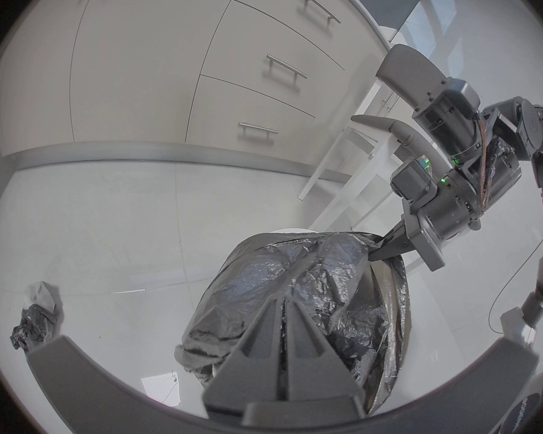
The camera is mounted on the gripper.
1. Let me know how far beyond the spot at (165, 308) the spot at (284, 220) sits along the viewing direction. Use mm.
Approximately 332 mm.
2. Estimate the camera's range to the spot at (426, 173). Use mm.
It's 108 mm away.
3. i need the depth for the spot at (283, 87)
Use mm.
Maybe 427 mm.
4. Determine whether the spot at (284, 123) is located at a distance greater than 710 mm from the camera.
no
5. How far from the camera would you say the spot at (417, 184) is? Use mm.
Somewhere near 116 mm.
